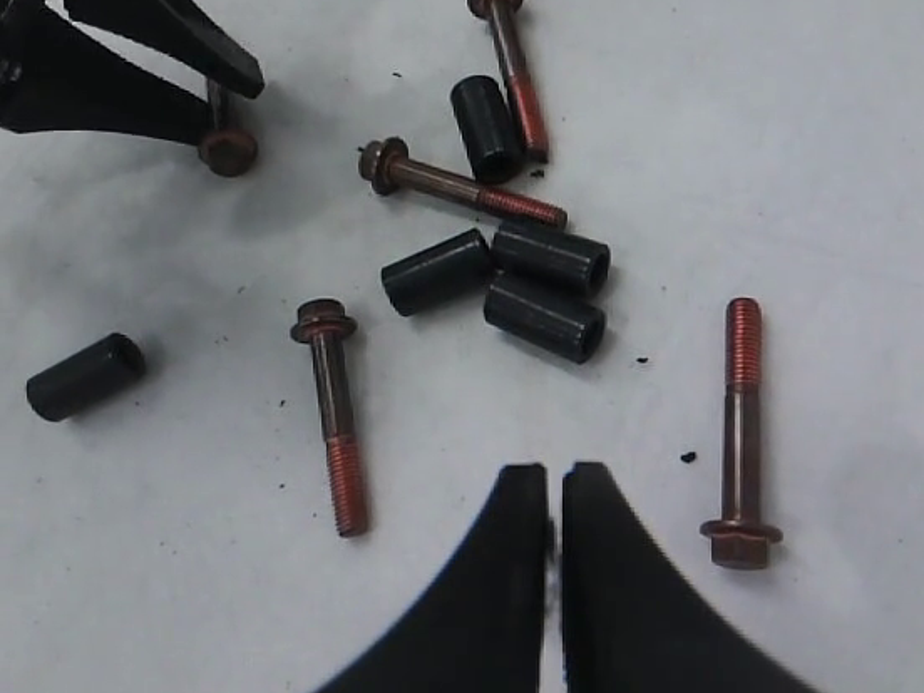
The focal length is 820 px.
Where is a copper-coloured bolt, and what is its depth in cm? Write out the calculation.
Pixel: (322, 328)
Opposite edges: (321, 299), (336, 528)
Size in pixels = √((336 - 321)² + (528 - 299)²) = 229 px
Real size ≈ 7.3 cm
Distance from the camera = focal length · real size / size in pixels = 820 · 7.3 / 229 = 26.1 cm
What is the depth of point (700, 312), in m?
0.249
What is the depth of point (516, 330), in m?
0.253
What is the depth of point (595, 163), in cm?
27.7
